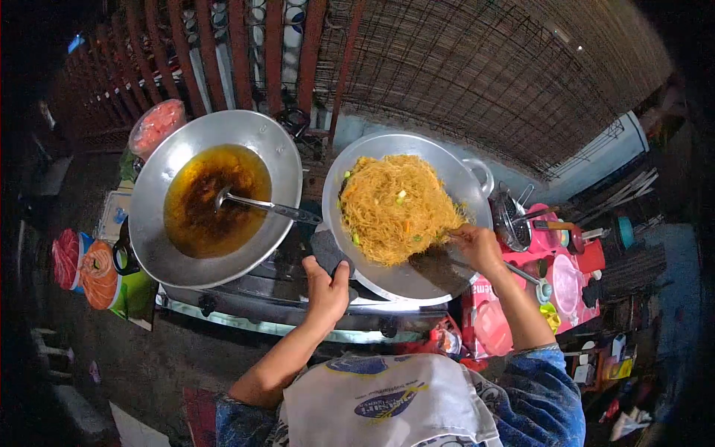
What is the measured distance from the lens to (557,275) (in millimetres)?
705

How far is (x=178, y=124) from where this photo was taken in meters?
0.593

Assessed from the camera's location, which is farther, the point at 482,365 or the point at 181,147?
the point at 482,365

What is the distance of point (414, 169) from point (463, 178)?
165 millimetres

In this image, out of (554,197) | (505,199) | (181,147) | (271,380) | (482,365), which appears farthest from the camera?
(554,197)

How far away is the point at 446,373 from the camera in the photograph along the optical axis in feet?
0.752

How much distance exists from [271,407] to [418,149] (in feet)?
1.962

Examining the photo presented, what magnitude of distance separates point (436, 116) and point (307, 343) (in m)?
1.303

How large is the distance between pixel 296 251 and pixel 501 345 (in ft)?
2.142

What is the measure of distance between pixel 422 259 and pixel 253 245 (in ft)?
1.134

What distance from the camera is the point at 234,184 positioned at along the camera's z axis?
0.432m

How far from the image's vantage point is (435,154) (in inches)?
20.99

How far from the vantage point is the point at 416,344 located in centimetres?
63.5

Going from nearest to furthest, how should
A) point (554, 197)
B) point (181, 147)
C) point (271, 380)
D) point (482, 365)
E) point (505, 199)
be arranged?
point (271, 380)
point (181, 147)
point (482, 365)
point (505, 199)
point (554, 197)

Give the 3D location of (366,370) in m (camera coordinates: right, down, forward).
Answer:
(0.001, 0.180, 0.259)

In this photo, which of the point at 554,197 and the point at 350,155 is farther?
the point at 554,197

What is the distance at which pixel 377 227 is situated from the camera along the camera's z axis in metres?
0.408

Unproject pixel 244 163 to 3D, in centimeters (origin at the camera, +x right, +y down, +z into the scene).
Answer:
(-27.0, -15.1, 44.1)

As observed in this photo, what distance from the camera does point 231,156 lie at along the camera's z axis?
17.12 inches

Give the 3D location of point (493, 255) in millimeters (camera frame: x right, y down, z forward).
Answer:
(211, 39, 335)

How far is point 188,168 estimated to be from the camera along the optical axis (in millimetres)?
403

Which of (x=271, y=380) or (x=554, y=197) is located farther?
(x=554, y=197)

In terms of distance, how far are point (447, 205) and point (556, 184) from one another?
5.733 ft
